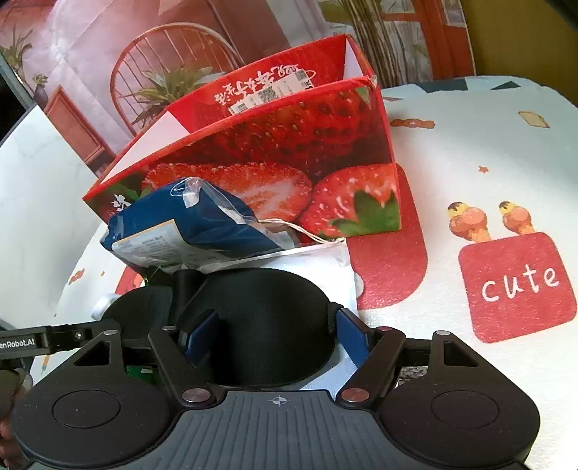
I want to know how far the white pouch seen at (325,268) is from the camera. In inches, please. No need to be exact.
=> Estimated at 9 inches.
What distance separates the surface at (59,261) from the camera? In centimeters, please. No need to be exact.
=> The surface at (59,261) sits about 100 centimeters away.
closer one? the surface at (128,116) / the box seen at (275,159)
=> The box seen at (275,159) is the nearer one.
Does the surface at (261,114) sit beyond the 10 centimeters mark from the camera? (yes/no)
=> Yes
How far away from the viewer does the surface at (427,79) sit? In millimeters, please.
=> Roughly 452 millimeters.
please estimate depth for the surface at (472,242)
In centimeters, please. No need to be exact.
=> About 18 centimeters from the camera.
